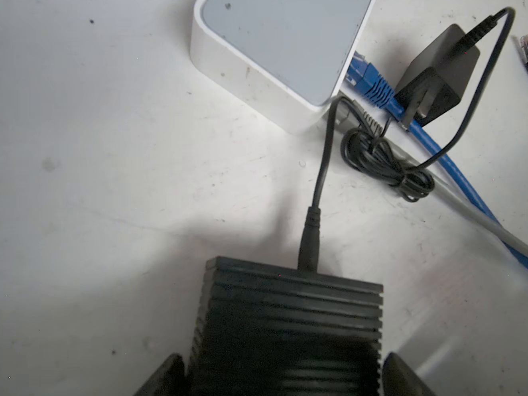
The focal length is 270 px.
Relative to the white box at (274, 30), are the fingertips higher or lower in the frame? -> lower
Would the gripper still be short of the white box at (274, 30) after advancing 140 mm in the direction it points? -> nope
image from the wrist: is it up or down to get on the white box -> up
